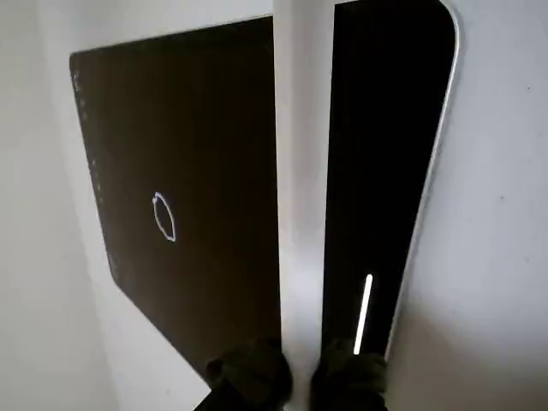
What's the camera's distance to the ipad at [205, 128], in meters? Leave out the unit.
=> 0.140
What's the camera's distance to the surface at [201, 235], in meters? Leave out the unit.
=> 0.170
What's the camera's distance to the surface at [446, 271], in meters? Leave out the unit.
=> 0.103
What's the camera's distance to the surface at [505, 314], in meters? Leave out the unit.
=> 0.094
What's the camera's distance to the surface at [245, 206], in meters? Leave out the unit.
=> 0.135
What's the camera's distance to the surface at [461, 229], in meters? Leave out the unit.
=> 0.096
